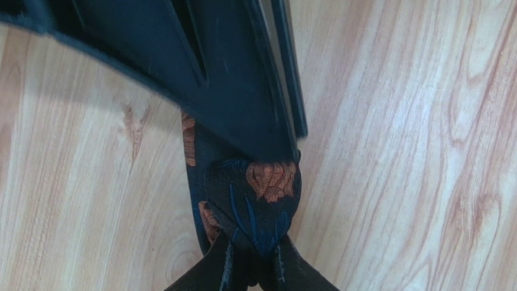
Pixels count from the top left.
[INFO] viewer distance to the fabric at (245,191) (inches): 5.4
